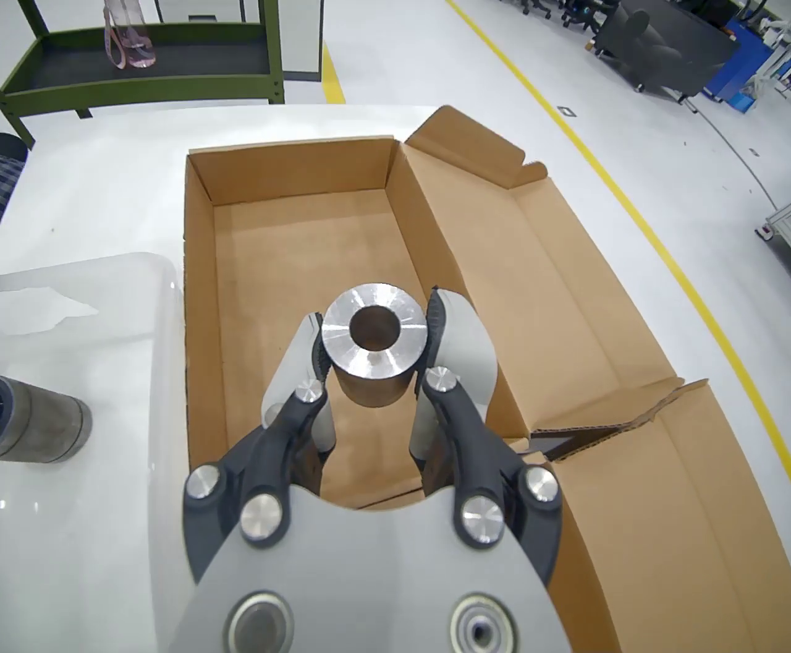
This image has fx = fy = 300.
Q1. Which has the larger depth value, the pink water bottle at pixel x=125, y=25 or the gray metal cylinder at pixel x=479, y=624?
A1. pink water bottle

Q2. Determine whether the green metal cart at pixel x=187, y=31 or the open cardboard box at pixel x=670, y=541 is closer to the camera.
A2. open cardboard box

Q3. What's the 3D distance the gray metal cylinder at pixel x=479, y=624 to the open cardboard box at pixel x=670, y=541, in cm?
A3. 30.0

